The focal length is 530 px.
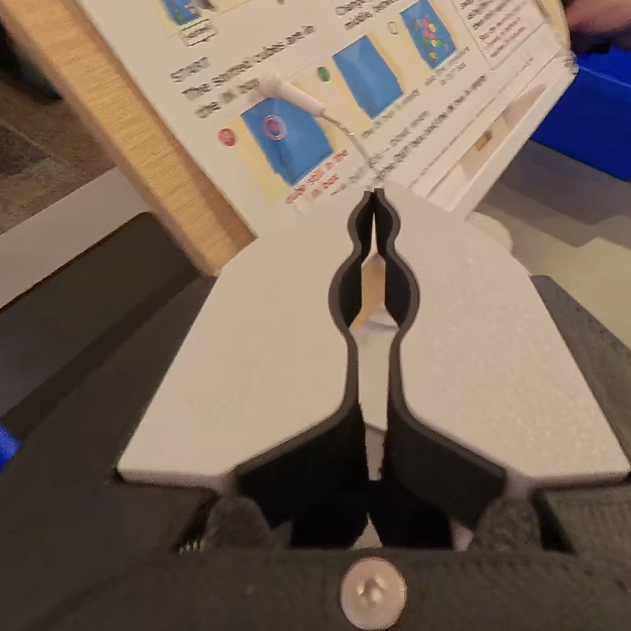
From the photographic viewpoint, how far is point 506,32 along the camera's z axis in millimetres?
284

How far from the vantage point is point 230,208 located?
0.185 meters

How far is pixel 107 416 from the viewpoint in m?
0.076

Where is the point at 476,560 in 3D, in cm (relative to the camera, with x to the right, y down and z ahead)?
(1.6, 2.3, 5.5)

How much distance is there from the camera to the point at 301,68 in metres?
0.200

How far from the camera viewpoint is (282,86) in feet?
0.606

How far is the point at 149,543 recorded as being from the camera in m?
0.063

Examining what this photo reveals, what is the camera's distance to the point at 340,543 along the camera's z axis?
0.325 meters

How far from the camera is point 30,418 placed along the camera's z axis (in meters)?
0.366

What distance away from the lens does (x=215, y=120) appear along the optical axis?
0.179 m
